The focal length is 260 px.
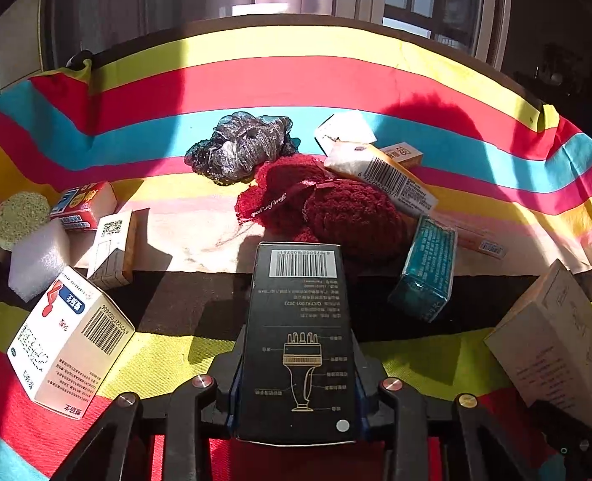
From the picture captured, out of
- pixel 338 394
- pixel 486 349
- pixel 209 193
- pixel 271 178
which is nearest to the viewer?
pixel 338 394

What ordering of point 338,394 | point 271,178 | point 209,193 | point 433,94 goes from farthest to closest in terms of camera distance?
point 433,94 → point 209,193 → point 271,178 → point 338,394

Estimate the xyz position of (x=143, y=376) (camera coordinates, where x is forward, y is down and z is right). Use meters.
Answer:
(0.100, 0.066, -0.077)

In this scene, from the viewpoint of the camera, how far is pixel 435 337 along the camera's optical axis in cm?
12.4

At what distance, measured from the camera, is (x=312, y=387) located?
72 millimetres

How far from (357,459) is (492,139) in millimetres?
418

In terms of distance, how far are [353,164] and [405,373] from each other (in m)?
0.121

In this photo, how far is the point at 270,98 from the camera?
10.49 inches

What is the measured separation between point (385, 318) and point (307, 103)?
0.802ft

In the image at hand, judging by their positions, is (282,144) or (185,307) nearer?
(185,307)

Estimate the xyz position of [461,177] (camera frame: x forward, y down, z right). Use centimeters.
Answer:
(28.2, -8.8, 21.4)

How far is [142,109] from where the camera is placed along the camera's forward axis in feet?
0.869

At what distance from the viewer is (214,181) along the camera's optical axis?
208mm

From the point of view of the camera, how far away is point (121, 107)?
0.854 feet

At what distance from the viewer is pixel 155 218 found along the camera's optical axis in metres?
0.186

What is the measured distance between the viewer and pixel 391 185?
6.04 inches

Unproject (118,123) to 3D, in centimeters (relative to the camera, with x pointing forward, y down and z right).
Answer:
(26.8, -16.8, -24.0)

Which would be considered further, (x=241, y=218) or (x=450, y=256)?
(x=241, y=218)

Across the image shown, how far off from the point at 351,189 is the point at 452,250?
0.236 feet

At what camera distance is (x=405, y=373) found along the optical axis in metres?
0.109

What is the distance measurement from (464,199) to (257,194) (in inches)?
8.74

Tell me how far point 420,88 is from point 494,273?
236 mm

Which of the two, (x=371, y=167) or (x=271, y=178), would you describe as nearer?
(x=371, y=167)
